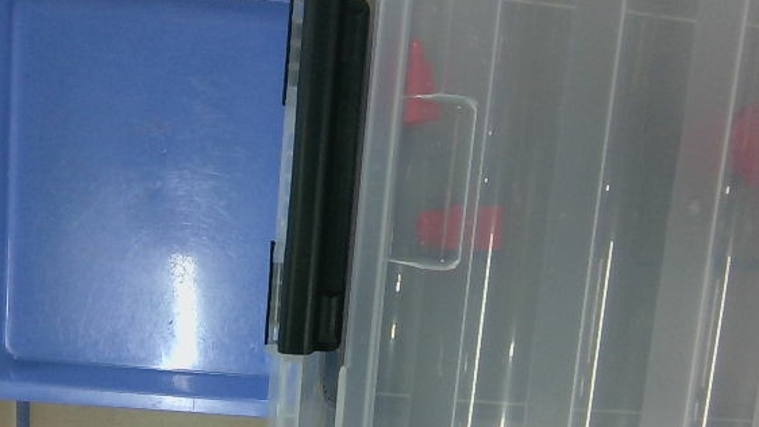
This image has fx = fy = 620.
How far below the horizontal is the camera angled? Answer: 85°
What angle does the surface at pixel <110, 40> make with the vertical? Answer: 90°
